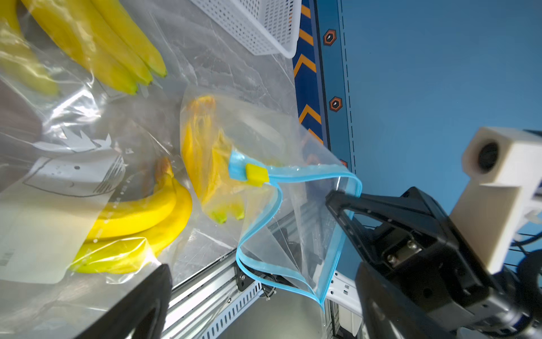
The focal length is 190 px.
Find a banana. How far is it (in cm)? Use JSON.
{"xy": [115, 15], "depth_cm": 25.9}
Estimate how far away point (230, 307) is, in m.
0.431
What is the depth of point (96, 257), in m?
0.195
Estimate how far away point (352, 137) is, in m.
0.618
